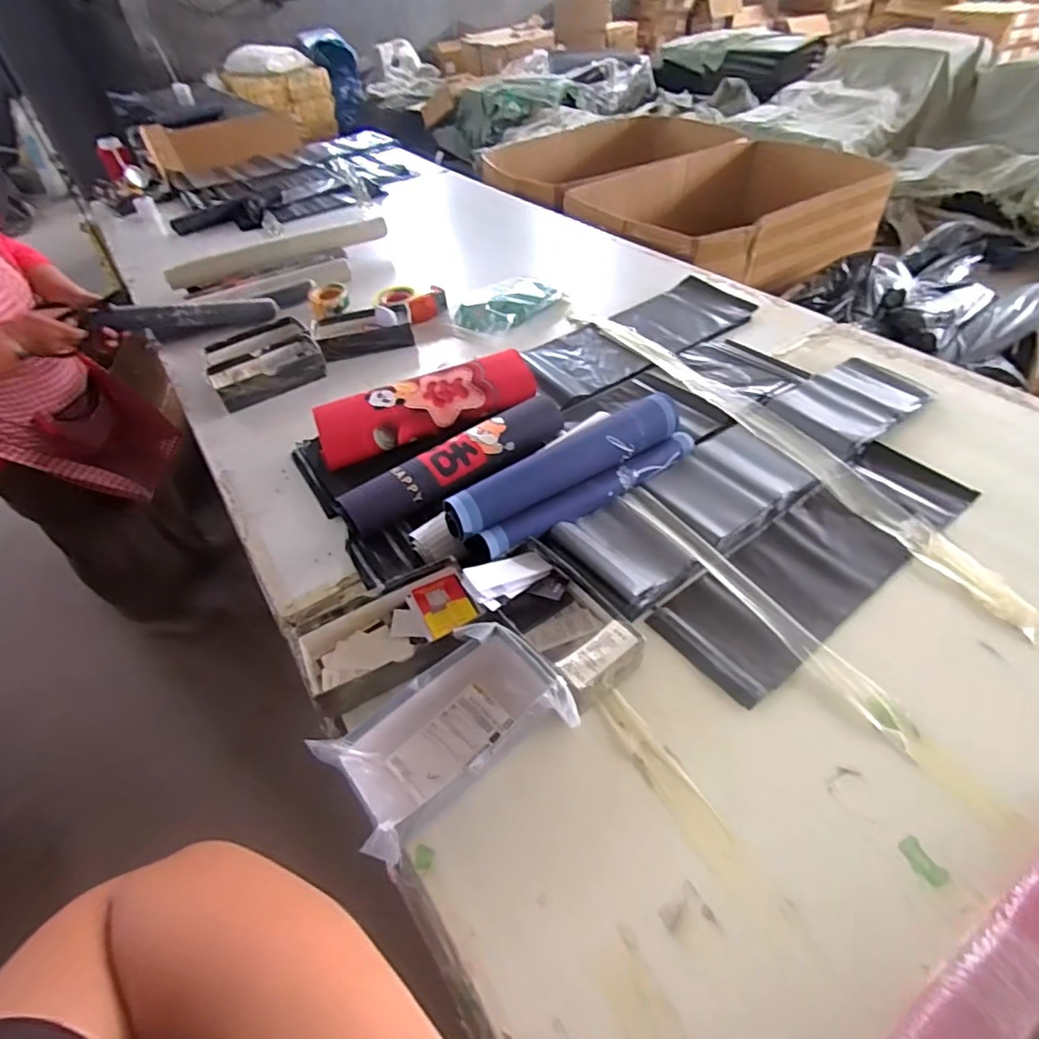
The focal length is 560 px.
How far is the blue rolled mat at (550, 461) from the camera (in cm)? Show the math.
Endpoints: (447, 523), (676, 408)
Physical size ≈ 36.2 cm
Apparent size = sqrt((676 - 447)^2 + (523 - 408)^2) = 256 px
Depth = focal length * physical size / apparent size = 560 * 36.2 / 256 = 79.2 cm
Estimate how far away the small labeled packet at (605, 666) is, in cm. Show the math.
Endpoints: (569, 688), (639, 633)
Physical size ≈ 9.9 cm
Apparent size = sqrt((639 - 569)^2 + (688 - 633)^2) = 89 px
Depth = focal length * physical size / apparent size = 560 * 9.9 / 89 = 62.3 cm
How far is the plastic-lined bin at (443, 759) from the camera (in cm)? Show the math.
Endpoints: (361, 849), (571, 694)
Physical size ≈ 27.5 cm
Apparent size = sqrt((571 - 361)^2 + (849 - 694)^2) = 261 px
Depth = focal length * physical size / apparent size = 560 * 27.5 / 261 = 59.0 cm
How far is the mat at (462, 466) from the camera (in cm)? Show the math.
Endpoints: (346, 524), (560, 412)
Physical size ≈ 38.2 cm
Apparent size = sqrt((560 - 346)^2 + (524 - 412)^2) = 242 px
Depth = focal length * physical size / apparent size = 560 * 38.2 / 242 = 88.4 cm
